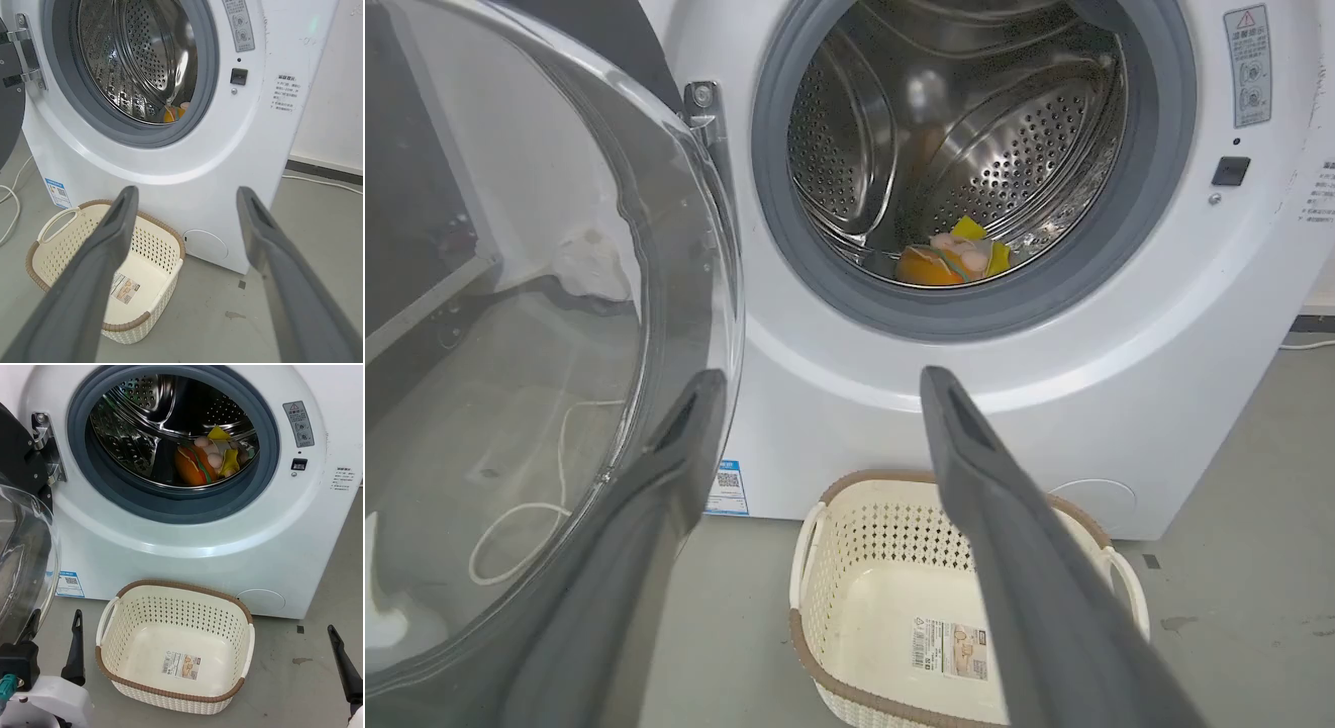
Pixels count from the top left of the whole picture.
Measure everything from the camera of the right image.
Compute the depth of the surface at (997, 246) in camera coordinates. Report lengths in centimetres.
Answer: 68.7 centimetres
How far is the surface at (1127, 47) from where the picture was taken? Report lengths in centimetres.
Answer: 34.5 centimetres
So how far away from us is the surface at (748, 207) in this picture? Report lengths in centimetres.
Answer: 42.1 centimetres
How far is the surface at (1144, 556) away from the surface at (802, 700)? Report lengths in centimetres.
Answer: 46.1 centimetres
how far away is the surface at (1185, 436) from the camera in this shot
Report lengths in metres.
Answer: 0.522 metres
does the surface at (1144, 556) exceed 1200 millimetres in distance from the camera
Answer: no
